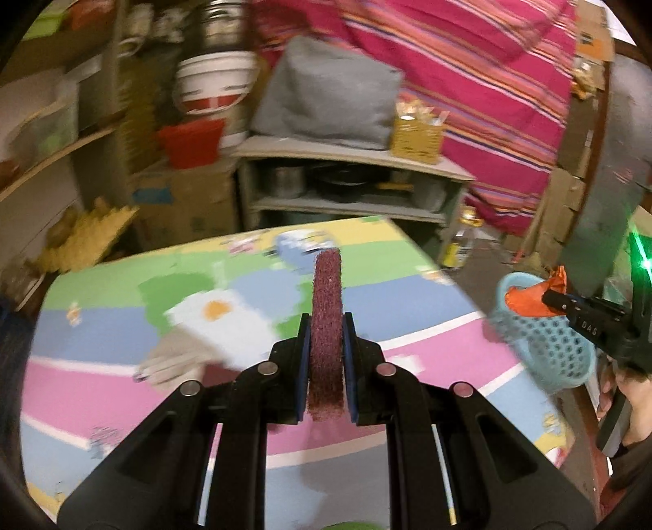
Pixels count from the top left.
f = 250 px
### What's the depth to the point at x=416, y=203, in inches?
35.2 inches

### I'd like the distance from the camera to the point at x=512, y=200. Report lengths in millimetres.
1167 millimetres

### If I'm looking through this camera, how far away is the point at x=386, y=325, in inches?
11.8 inches

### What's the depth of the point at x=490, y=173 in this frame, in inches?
41.7 inches

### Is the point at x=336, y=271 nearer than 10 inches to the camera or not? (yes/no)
Yes

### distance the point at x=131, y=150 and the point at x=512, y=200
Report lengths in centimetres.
182.2 centimetres

